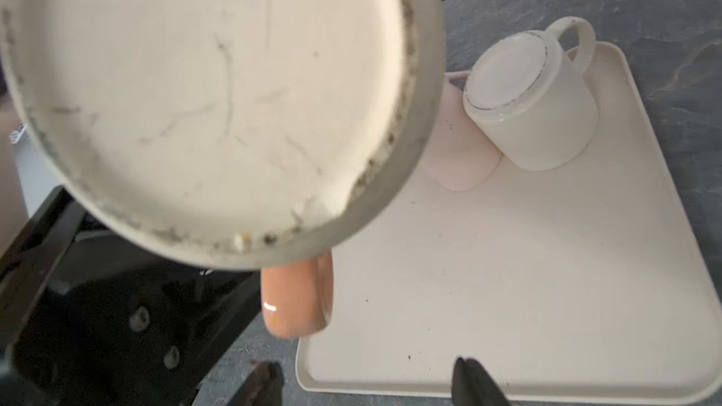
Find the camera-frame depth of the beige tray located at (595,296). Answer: about 25.4 centimetres
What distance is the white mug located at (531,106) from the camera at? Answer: about 27.0 centimetres
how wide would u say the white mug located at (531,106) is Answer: about 9.9 centimetres
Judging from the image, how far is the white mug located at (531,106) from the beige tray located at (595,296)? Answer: about 13.0 centimetres
